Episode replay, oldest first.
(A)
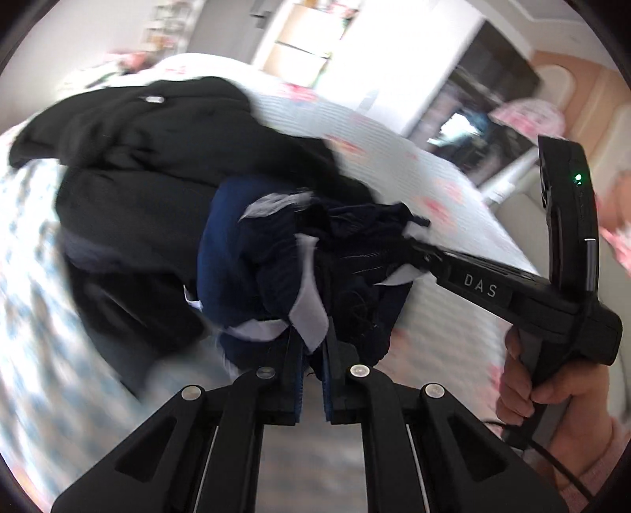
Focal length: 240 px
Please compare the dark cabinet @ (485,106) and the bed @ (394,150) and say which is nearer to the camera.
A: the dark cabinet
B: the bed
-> B
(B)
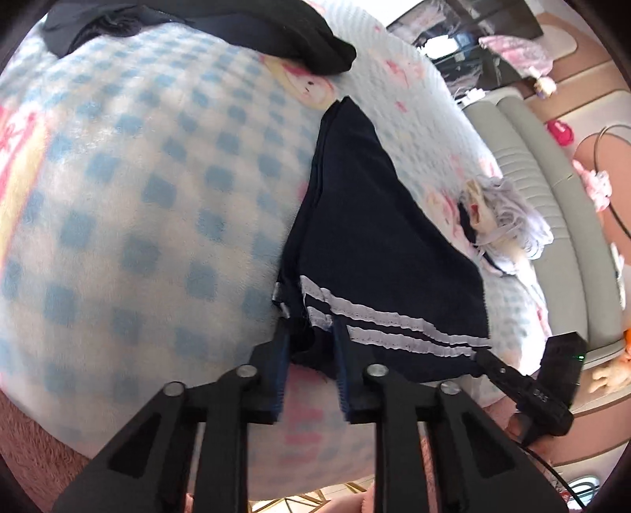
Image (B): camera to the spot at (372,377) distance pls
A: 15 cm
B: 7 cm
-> B
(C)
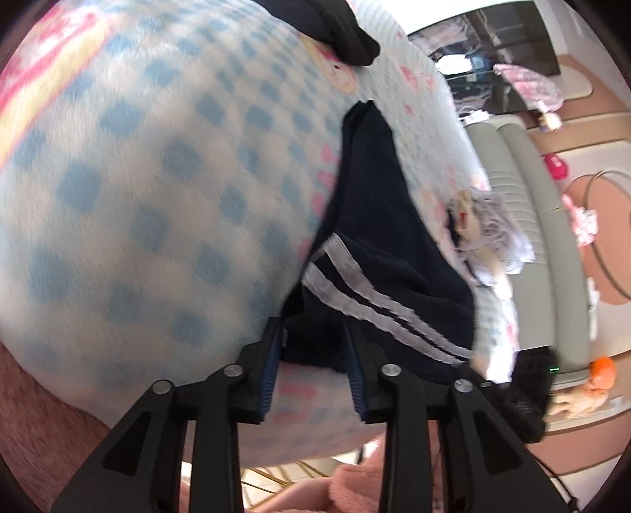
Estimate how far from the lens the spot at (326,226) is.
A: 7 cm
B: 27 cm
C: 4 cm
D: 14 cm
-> D
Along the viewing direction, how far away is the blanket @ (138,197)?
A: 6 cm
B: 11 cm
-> A
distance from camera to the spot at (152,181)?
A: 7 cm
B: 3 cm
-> A
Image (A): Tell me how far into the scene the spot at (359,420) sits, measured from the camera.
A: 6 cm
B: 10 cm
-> A
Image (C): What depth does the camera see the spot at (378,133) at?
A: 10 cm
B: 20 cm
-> B
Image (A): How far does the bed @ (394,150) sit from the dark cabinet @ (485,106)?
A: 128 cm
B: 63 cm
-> A
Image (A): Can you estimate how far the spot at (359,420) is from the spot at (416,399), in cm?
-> 2 cm.
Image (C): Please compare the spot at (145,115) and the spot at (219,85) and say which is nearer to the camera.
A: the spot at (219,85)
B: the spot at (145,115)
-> B
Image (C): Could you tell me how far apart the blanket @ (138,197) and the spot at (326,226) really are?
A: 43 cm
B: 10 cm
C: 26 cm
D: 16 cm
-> B
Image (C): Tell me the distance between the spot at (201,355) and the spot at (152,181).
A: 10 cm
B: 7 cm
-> B
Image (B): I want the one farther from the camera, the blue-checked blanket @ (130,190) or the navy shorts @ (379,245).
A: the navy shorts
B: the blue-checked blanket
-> A
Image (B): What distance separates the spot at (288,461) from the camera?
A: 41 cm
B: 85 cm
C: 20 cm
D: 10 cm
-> D
